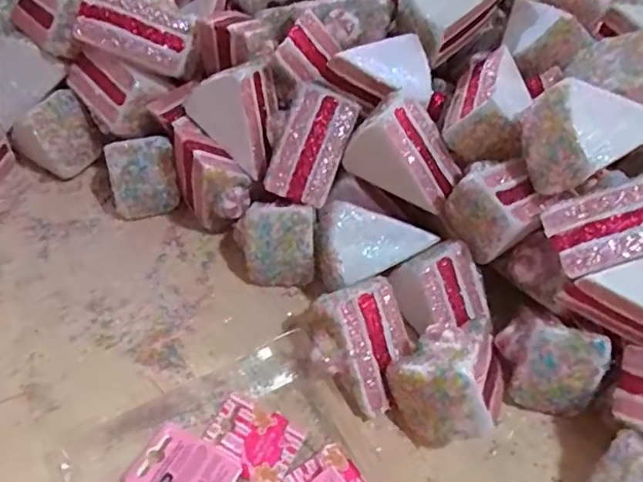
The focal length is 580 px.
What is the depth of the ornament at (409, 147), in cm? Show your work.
Endpoints: (359, 125), (460, 178)
Real size ~ 8.5 cm
Size in pixels = sqrt((460 - 359)**2 + (178 - 125)**2) = 114 px
Distance from the camera = focal length * real size / size in pixels = 580 * 8.5 / 114 = 43.2 cm
